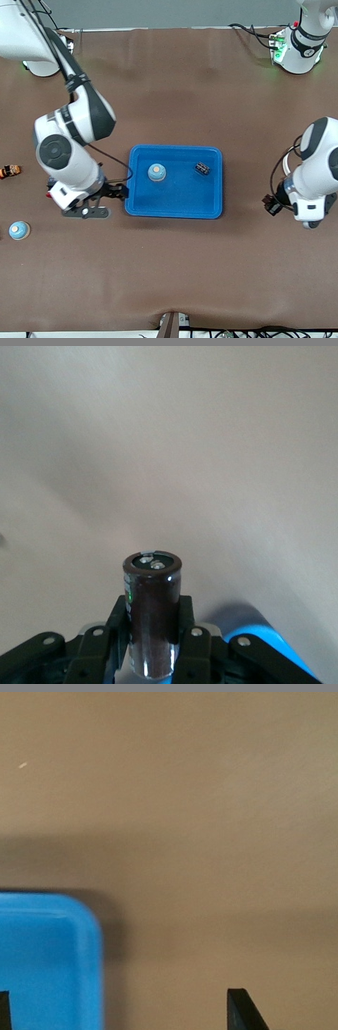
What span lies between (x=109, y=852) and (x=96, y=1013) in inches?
5.08

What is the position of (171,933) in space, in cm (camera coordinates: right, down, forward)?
(0.2, 6.1, 31.1)

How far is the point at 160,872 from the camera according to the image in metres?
0.30

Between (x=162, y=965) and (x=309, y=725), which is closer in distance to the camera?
(x=309, y=725)

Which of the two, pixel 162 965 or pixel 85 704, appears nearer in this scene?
pixel 85 704

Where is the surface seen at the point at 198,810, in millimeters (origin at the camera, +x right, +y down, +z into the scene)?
(23, -40, 299)

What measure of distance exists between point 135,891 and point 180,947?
61 mm

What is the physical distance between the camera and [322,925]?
1.009 ft

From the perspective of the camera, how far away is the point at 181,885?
1.004ft

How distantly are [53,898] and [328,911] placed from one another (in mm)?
219

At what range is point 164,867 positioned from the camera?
0.30m

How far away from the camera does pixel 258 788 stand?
0.971 ft

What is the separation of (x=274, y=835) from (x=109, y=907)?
0.482 ft

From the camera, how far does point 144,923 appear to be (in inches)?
12.21

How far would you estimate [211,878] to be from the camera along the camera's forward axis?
305mm

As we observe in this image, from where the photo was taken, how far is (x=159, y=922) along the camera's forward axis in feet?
1.02

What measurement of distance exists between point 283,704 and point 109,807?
0.16 m

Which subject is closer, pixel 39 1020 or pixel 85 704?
pixel 85 704

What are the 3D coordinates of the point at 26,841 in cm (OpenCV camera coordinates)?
(-12.1, -1.6, 30.3)

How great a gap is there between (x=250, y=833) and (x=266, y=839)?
1.3 centimetres

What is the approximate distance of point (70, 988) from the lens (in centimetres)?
31.4
